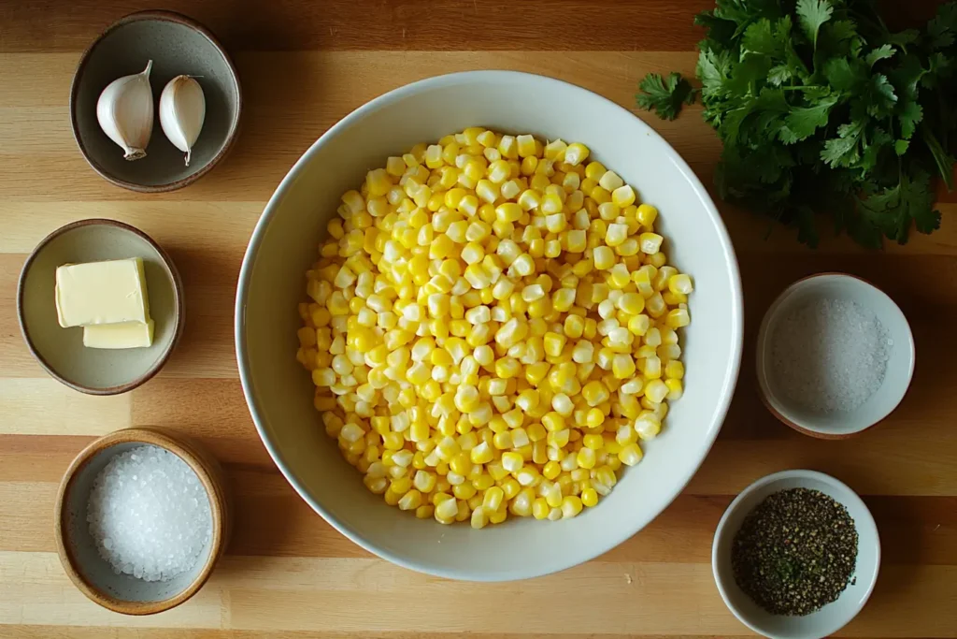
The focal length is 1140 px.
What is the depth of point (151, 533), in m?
0.547
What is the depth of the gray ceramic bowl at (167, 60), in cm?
55.1
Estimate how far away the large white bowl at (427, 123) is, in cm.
51.3
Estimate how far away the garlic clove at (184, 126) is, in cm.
54.0
